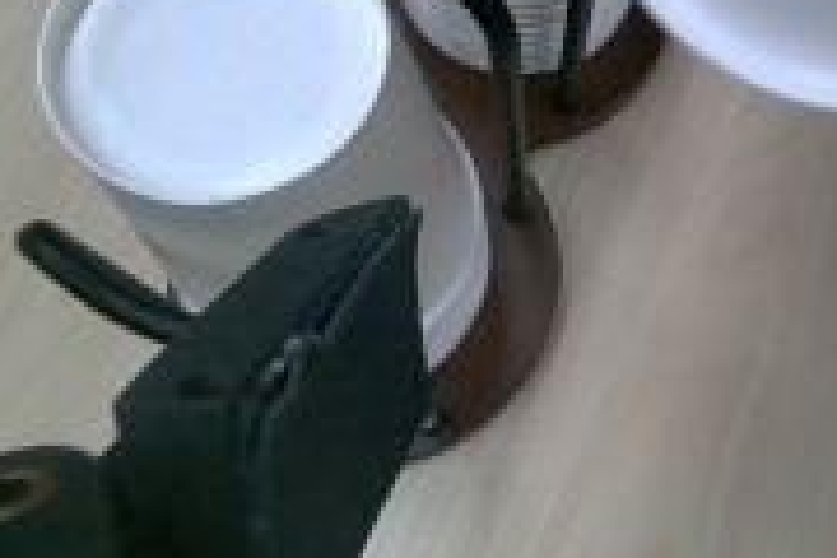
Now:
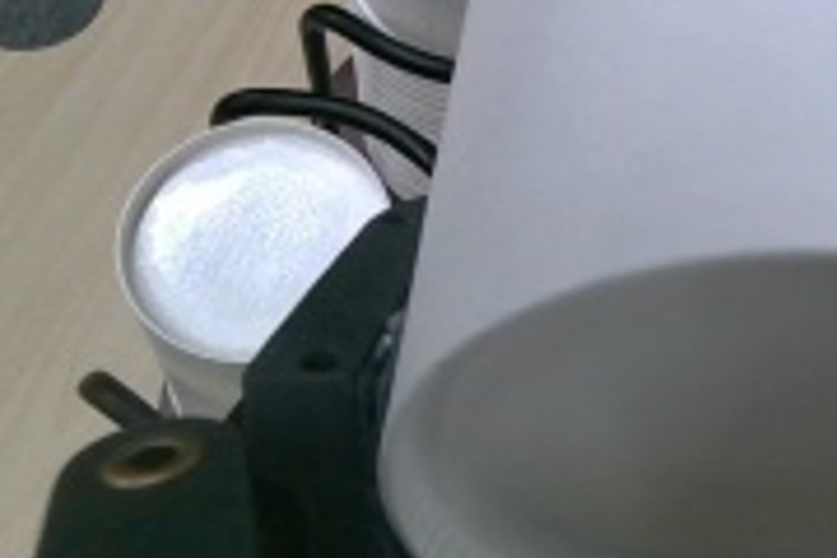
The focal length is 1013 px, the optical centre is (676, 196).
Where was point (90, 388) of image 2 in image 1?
[28, 240]
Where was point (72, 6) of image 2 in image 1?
out of view
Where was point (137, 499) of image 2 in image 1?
on the gripper
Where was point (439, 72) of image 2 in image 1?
out of view
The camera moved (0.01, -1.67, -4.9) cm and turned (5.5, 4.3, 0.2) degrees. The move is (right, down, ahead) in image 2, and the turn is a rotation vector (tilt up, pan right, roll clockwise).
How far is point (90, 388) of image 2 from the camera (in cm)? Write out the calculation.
Same point in image 1: (28, 240)
Lens distortion: small
With the camera's turn undone = (28, 240) rotated by (-5.5, -4.3, -0.2) degrees = (-91, 346)
Shift in x = -91 - 90 = -181 px
Pixels from centre = -91 - 676 = -767 px
Depth = (focal length * move right - pixels from centre * move ahead) / shift = (1013 * 0.01 - (-767) * (-4.9)) / (-181) = (10.13 - 3758.3) / (-181) = -3748.17 / (-181) = 20.7 cm
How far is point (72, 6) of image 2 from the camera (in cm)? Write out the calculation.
Same point in image 1: out of view, so can't triangulate
Depth ~ 38.6 cm
